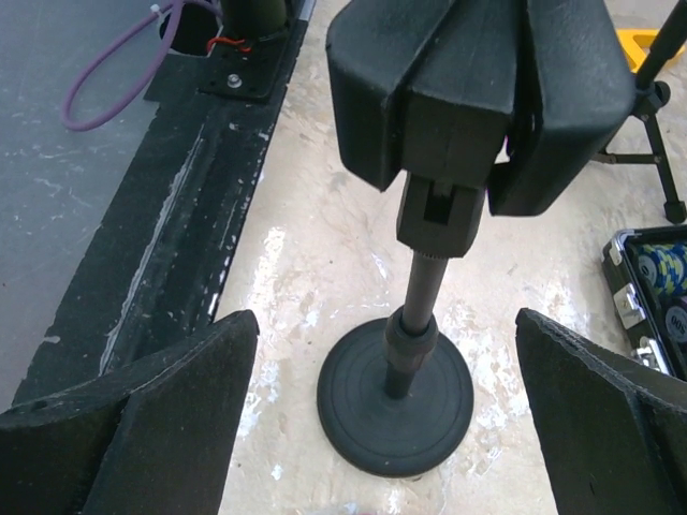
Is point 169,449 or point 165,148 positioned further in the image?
point 165,148

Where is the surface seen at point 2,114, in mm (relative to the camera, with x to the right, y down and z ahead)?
(-311, -131, 458)

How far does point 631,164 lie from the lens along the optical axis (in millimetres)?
417

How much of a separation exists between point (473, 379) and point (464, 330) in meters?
0.037

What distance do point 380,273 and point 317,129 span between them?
16.2 centimetres

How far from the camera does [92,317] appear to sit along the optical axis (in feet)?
1.174

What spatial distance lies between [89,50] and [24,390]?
1.122ft

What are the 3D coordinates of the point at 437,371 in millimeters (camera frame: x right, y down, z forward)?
(66, 80, 319)

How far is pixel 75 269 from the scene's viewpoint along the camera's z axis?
0.377 meters

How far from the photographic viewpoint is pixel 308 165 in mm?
427

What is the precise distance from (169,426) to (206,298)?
0.923 ft

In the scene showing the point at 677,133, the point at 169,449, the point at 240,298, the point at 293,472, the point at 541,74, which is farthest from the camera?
the point at 677,133

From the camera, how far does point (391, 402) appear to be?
0.312 m

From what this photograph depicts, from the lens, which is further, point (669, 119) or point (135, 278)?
point (669, 119)

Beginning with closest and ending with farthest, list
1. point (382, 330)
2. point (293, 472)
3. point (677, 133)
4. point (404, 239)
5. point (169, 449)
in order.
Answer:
point (169, 449)
point (404, 239)
point (293, 472)
point (382, 330)
point (677, 133)

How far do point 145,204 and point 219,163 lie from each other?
7.1 centimetres

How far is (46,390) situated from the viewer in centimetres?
33.3

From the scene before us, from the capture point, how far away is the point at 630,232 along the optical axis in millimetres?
341

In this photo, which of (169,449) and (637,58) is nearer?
(169,449)

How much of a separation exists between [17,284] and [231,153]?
193 millimetres

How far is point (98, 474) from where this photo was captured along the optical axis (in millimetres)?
74

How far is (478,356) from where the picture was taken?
0.338 metres

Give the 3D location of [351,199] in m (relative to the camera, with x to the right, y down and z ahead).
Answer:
(0.008, -0.051, 0.408)
